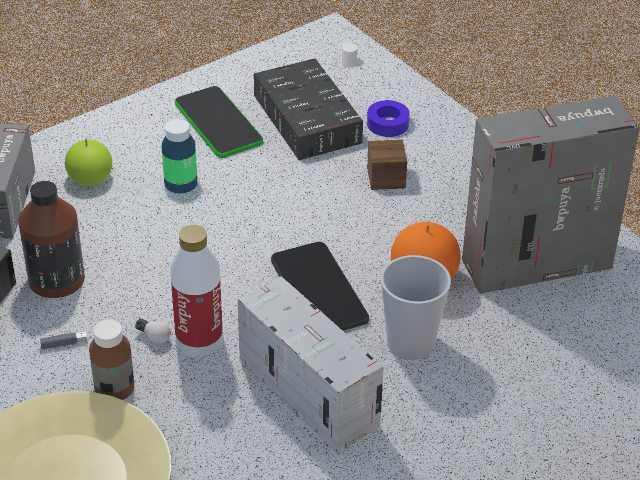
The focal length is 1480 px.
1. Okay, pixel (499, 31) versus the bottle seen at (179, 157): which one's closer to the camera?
The bottle seen at (179, 157).
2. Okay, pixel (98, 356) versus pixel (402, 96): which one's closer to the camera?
Pixel (98, 356).
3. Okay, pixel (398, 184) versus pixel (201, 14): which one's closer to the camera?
Pixel (398, 184).
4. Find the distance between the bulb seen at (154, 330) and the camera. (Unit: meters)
1.68 meters.
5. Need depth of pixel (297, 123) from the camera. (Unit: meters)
1.94 meters.
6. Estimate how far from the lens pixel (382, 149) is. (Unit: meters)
1.89 meters.
